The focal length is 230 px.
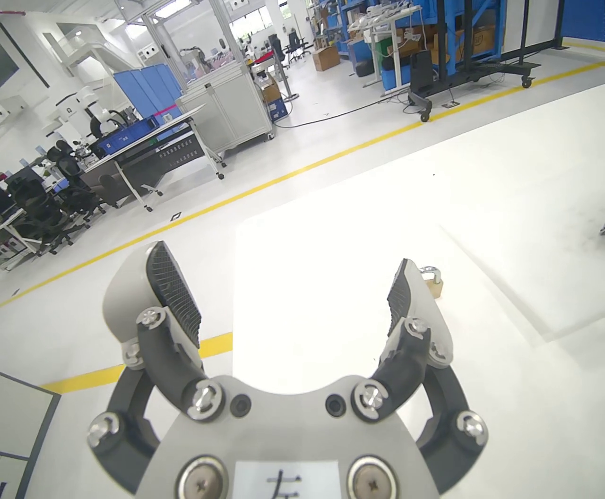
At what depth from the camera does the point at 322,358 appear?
10.88 inches

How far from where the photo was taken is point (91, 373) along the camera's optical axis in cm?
144.3

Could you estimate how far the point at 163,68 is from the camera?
5.683 m

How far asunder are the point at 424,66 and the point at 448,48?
0.657 metres

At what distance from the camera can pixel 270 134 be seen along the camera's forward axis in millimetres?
3107

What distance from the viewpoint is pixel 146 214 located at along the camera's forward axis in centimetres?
292.5

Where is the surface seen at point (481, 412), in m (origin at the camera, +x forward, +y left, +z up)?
(0.196, -0.176, -0.153)

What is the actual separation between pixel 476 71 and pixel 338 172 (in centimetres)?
168.3

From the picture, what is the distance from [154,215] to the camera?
2802 millimetres

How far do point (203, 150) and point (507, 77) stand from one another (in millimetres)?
3328

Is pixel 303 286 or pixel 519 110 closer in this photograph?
pixel 303 286

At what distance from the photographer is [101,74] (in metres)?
5.194

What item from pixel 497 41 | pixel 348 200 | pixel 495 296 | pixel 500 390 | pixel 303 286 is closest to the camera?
pixel 500 390

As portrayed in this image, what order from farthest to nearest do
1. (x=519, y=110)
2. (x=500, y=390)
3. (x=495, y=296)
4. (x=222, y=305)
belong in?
(x=519, y=110)
(x=222, y=305)
(x=495, y=296)
(x=500, y=390)

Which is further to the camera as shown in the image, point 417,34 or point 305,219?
point 417,34

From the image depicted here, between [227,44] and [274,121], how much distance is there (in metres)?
1.242

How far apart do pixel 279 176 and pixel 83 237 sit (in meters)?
3.326

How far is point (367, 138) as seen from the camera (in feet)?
7.060

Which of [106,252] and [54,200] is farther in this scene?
[54,200]

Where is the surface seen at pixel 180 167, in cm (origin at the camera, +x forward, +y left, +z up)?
(373.3, 191.1, 138.1)

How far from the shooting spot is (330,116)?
2.842 meters

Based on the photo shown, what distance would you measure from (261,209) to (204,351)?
120.7cm

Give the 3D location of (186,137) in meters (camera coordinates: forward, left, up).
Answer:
(2.610, 1.271, 1.334)
